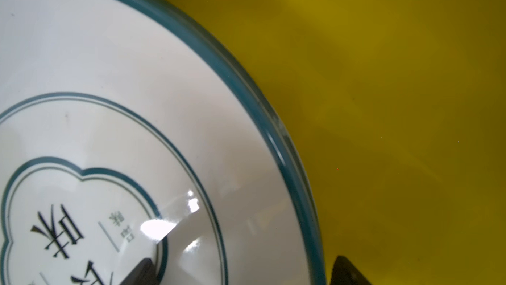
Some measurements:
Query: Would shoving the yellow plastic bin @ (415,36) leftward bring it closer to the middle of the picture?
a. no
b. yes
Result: b
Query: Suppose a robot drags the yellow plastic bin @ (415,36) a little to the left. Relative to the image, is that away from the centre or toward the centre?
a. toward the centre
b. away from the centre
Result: a
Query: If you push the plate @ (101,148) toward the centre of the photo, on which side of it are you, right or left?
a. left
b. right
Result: a
